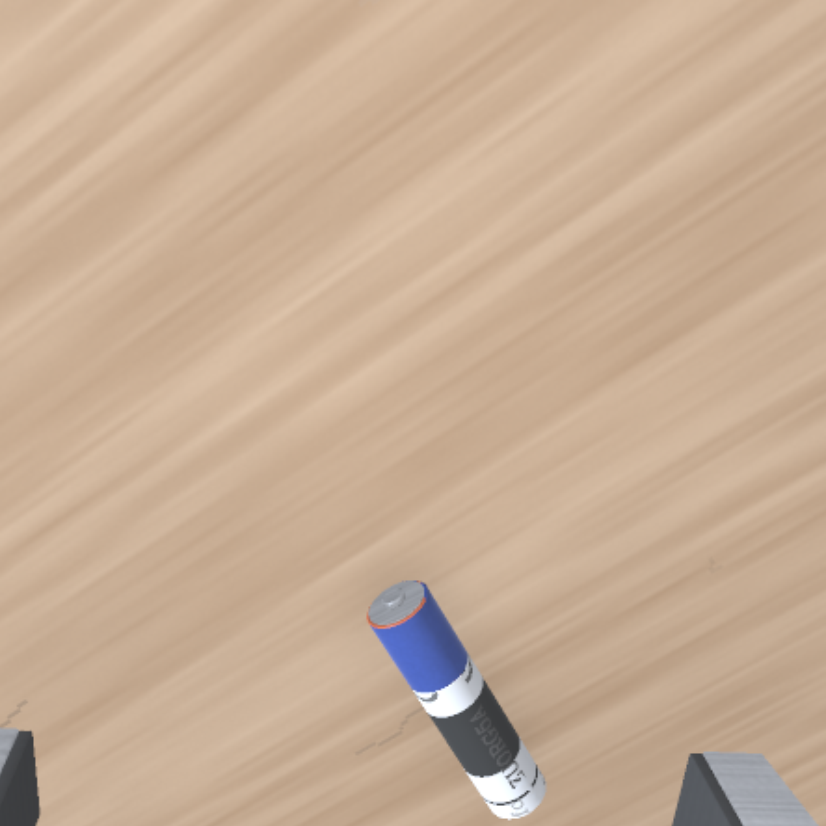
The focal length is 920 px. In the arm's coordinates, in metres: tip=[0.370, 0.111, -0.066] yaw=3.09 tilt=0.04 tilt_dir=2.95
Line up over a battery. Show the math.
Battery: pixel (456, 698)
Where the gripper would land: (347, 679)
Error right in the picture ≈ 0.015 m
Error up in the picture ≈ 0.005 m (measured in the arm's xy plane; from this camera angle, the point appears below the landing spot)
Picture right, in the arm's axes = (cos(yaw), sin(yaw)) = (cos(3.09), sin(3.09)) = (-0.999, 0.052)
Picture up, in the arm's axes = (-sin(yaw), cos(yaw)) = (-0.052, -0.999)
Move = error right × picture right + error up × picture up = 0.015 × (-0.999, 0.052) + 0.005 × (-0.052, -0.999) = (-0.015, -0.004) m
Goal = tip + move = (0.370, 0.111) + (-0.015, -0.004) = (0.355, 0.107) m
Length of the move = √((-0.015)² + (-0.004)²) = 0.016 m
Lined up to begin with (within 0.02 m)? 0.016 < 0.02, so yes
